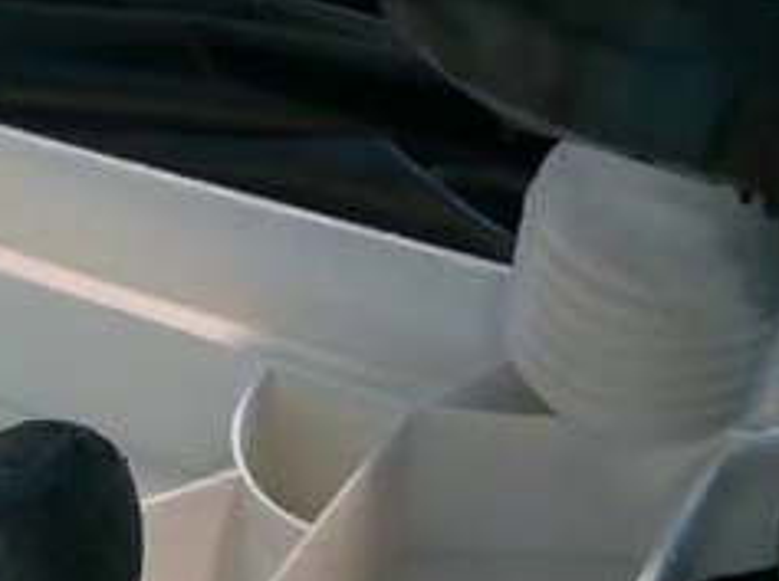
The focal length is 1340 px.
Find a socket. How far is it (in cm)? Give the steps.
Location: (688, 379)
Edge pixels: (514, 267), (776, 341)
Size in the image = sqrt((776 - 514)^2 + (341 - 267)^2) = 272 px
Actual size: about 4.2 cm
Depth = focal length * actual size / size in the image = 1340 * 4.2 / 272 = 20.7 cm
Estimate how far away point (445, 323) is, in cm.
25.8
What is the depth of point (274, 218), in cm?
26.7
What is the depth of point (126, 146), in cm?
35.3
